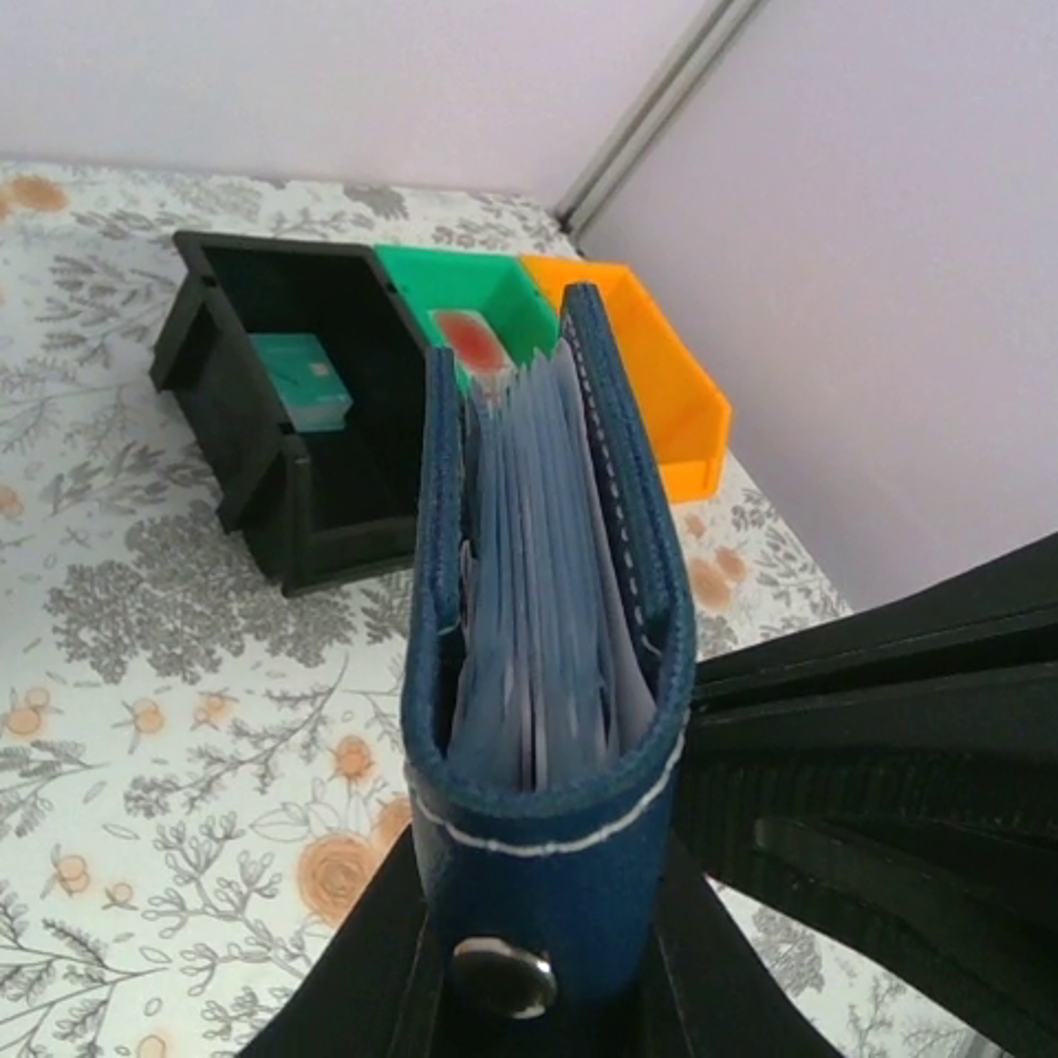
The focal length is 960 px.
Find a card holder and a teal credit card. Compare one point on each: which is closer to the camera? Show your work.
Card holder: at (536, 858), depth ≈ 5.3 cm
Teal credit card: at (309, 386), depth ≈ 53.8 cm
Comparison: 5.3 < 53.8
Closer: card holder
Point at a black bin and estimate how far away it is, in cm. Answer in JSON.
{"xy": [329, 285], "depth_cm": 54.0}
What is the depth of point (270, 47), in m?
0.58
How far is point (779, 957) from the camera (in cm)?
50.8
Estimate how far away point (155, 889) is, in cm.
35.9
